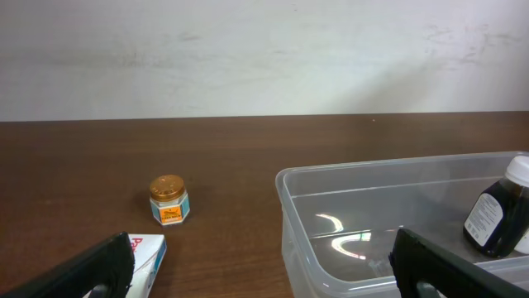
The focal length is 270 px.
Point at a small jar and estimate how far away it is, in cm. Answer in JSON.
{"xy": [169, 199], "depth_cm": 30.5}
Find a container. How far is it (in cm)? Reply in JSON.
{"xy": [350, 202], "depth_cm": 29.6}
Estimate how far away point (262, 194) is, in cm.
38.4
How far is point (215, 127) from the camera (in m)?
0.568
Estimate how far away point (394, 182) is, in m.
0.297
